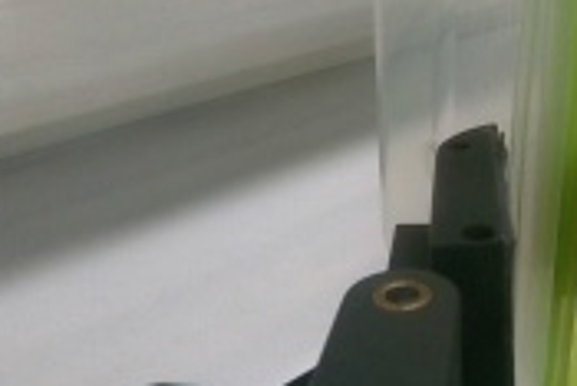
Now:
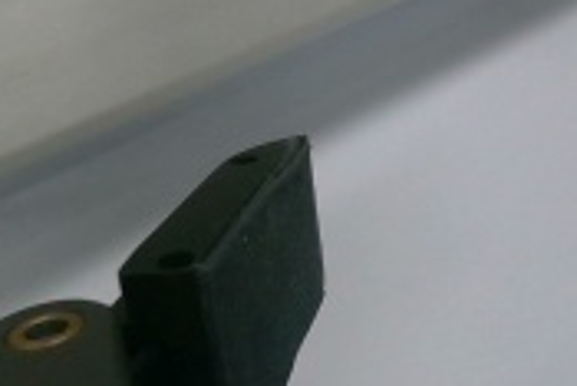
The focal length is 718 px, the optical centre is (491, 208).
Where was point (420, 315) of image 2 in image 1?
out of view
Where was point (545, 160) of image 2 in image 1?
hidden
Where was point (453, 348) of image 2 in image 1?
out of view
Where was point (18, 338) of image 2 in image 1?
on the gripper
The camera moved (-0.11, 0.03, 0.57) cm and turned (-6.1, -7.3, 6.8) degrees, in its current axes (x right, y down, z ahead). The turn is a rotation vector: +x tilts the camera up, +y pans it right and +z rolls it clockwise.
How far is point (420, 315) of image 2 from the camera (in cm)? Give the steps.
Match in image 1: out of view, so can't triangulate
Depth by eye: about 25.2 cm
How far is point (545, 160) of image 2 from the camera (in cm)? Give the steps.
Match in image 1: hidden, so can't triangulate
Depth by eye: about 30.6 cm
